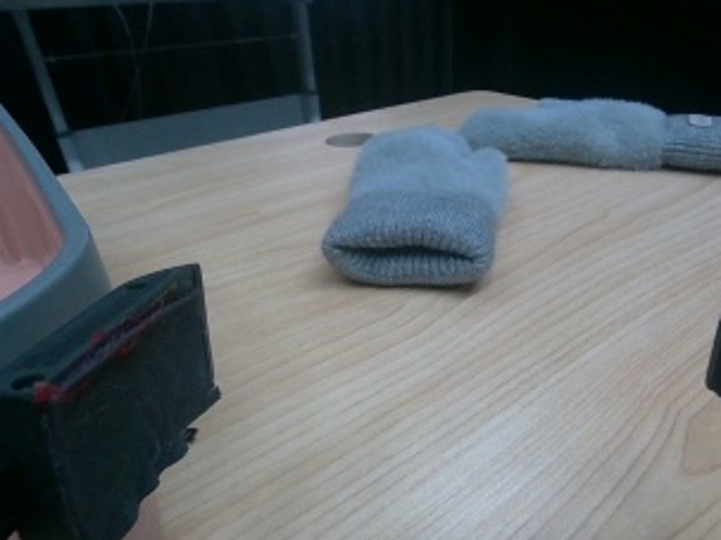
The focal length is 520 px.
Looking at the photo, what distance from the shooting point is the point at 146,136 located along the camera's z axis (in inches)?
50.56

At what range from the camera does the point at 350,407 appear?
0.187m

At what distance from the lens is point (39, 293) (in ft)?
0.315

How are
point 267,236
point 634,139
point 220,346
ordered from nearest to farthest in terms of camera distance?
point 220,346, point 267,236, point 634,139

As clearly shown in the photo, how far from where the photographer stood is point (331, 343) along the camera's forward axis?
221 mm

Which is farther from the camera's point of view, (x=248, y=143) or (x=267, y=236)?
(x=248, y=143)

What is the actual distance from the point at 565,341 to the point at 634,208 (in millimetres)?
156

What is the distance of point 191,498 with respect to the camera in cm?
16.0

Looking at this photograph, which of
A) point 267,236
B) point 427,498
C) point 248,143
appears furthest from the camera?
point 248,143

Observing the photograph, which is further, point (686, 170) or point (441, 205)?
point (686, 170)

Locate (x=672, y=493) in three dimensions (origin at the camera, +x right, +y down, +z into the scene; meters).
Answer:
(0.091, 0.065, 0.141)

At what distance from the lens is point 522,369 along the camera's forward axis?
0.195 metres

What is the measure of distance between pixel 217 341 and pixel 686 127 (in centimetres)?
35.5

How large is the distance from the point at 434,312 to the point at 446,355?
0.104ft

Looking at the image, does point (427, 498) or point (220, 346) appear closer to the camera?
point (427, 498)

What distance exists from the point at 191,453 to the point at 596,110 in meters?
0.382

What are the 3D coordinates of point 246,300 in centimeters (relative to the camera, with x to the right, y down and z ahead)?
(-5.4, 1.5, 25.7)

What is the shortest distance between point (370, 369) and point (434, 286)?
6.8 cm

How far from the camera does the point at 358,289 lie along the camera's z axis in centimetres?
25.9

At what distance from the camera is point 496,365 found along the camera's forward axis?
0.199 meters

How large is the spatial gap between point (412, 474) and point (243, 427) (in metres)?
0.062

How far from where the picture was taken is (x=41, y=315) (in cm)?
9.6

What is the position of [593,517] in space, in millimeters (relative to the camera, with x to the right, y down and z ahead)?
(65, 70, 139)
